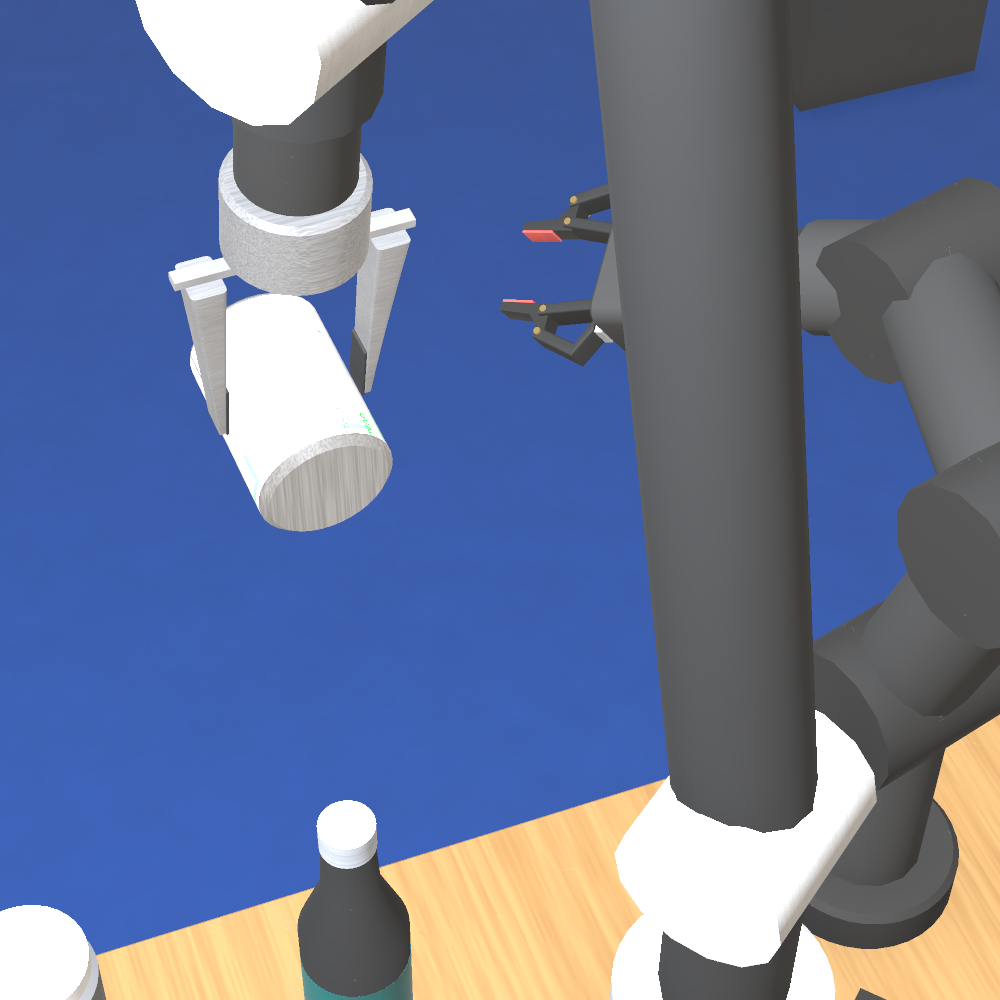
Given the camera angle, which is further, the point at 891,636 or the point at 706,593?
the point at 891,636

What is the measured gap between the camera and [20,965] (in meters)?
1.19

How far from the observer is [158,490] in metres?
2.63

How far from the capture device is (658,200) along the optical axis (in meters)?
0.90

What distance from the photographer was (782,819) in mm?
1153

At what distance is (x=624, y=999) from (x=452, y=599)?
1.23 metres

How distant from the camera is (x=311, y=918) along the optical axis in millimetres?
1204

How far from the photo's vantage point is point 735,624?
1053 mm

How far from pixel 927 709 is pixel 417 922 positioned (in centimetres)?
35.2

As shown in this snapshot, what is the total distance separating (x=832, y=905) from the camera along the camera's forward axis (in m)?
1.36

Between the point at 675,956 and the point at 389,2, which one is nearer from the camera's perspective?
the point at 389,2

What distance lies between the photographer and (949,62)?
3143mm

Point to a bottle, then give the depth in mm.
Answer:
(353,916), 1187 mm

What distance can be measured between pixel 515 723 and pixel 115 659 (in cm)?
43.6

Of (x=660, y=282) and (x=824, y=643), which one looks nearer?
(x=660, y=282)

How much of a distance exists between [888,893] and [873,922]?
0.02m

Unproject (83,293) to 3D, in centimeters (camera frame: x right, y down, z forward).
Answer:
(-51.7, -25.7, 285.2)

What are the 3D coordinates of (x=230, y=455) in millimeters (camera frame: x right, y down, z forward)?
(-313, -52, 2665)
